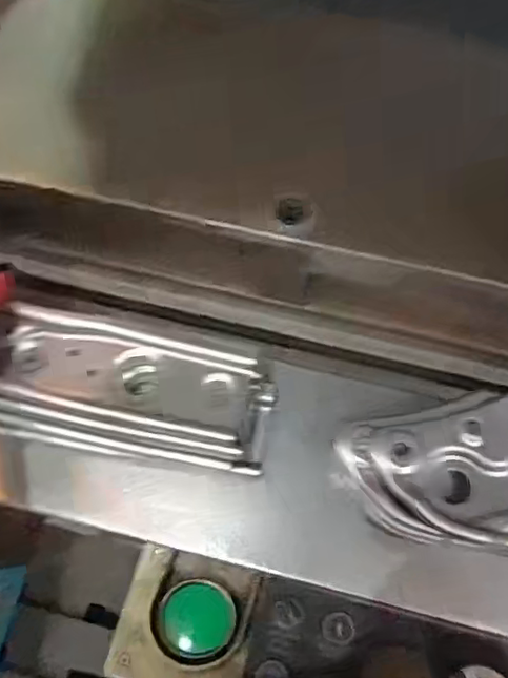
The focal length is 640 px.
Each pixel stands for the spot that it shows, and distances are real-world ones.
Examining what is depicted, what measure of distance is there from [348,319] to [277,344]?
0.209ft

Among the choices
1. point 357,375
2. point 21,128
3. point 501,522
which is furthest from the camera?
point 357,375

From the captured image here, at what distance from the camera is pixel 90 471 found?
512 millimetres

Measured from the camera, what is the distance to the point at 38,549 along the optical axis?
1328mm

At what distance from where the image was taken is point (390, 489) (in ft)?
1.44

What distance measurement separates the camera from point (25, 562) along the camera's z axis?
131.4 centimetres

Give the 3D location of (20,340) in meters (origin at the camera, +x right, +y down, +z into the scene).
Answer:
(-0.172, 0.004, 0.472)

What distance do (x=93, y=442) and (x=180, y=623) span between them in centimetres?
25.5

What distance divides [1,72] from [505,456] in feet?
1.47

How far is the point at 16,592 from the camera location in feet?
4.25

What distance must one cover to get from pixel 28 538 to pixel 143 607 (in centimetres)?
85.8

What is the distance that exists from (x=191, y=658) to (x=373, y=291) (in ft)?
1.14

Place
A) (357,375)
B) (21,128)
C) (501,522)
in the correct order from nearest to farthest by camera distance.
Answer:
1. (501,522)
2. (21,128)
3. (357,375)

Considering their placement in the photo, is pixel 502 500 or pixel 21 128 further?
pixel 21 128

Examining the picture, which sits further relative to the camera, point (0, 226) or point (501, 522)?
point (0, 226)

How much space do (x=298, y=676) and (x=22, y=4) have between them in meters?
0.58

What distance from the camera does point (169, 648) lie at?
529 millimetres

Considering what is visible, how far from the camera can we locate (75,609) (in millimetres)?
1328

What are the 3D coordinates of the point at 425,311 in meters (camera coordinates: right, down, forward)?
(0.131, -0.016, 0.517)

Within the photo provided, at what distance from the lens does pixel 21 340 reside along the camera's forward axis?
47.2 cm

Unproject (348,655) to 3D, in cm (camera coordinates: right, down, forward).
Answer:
(8.7, 29.3, 55.2)

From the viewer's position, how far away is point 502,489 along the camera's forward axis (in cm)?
44.4

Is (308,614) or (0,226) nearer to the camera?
(0,226)
